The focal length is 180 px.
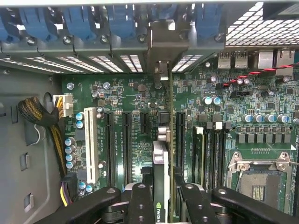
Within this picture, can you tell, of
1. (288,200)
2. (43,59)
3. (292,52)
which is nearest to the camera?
(43,59)

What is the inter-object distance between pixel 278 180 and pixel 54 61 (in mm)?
268

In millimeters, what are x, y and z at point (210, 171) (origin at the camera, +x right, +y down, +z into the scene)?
(73, 69, 219)

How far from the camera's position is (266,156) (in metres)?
0.22

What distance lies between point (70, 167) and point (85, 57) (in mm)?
147

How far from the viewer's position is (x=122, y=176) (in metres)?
0.22

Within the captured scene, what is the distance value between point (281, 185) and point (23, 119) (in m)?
0.29

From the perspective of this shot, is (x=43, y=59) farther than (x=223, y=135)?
No

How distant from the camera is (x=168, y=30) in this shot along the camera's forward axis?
9.8 centimetres

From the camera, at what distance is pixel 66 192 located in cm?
19.5

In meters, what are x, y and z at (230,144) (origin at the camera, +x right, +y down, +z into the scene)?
(0.096, 0.036, 0.217)

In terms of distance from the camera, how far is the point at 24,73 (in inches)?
6.35

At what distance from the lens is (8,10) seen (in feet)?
0.29

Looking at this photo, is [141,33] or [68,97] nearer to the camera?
[141,33]

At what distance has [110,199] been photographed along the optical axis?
0.307ft

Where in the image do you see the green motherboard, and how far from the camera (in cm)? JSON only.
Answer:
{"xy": [233, 117], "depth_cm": 21.4}

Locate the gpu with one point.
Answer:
(160, 173)

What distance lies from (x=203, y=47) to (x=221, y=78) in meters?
0.12

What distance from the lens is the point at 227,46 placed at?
0.562 feet
